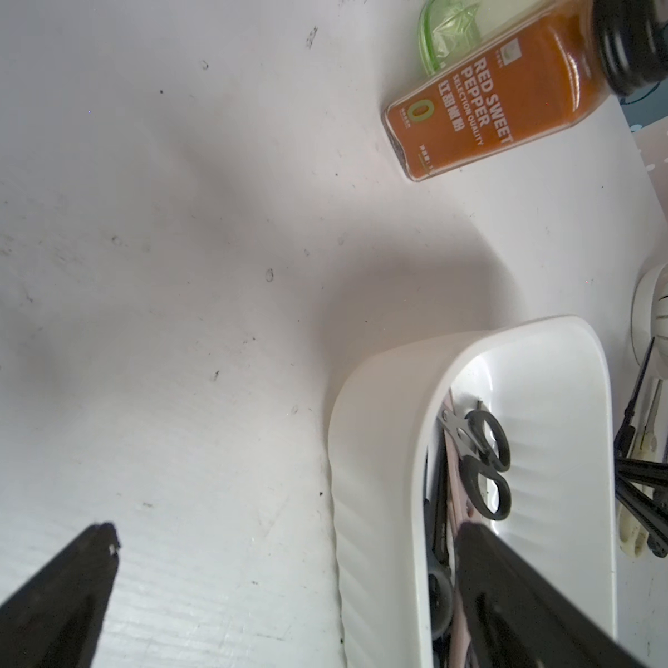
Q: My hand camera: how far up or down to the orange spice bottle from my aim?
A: up: 11.1 cm
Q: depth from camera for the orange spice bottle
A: 13.5 cm
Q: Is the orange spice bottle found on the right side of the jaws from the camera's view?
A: yes
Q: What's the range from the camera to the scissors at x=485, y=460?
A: 22.9 cm
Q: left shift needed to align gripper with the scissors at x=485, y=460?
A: no
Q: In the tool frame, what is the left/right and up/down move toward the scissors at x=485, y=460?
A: right: 12.1 cm and down: 8.3 cm
